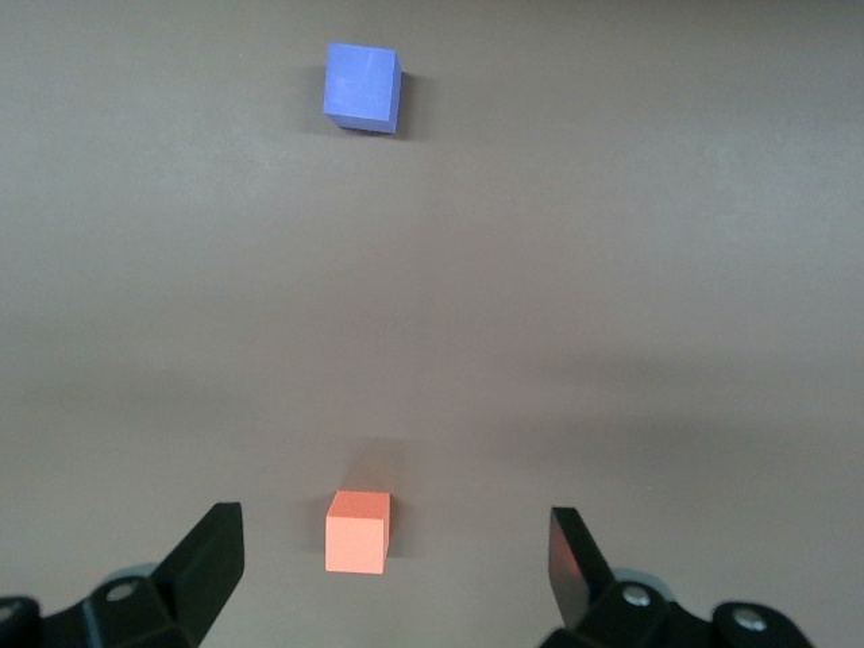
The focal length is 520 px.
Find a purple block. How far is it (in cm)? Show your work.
Location: (363, 88)
Endpoints: (358, 129), (367, 46)
Apparent span = sqrt((367 - 358)^2 + (129 - 46)^2) = 83 px
Actual span: about 7.0 cm
Distance = focal length * actual span / apparent span = 520 * 7.0 / 83 = 43.9 cm
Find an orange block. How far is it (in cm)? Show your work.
Location: (357, 531)
Endpoints: (355, 573), (359, 491)
Apparent span = sqrt((359 - 355)^2 + (573 - 491)^2) = 82 px
Actual span: about 8.3 cm
Distance = focal length * actual span / apparent span = 520 * 8.3 / 82 = 52.6 cm
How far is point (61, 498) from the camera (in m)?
0.587
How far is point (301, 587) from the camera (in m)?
0.603
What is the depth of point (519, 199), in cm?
52.7
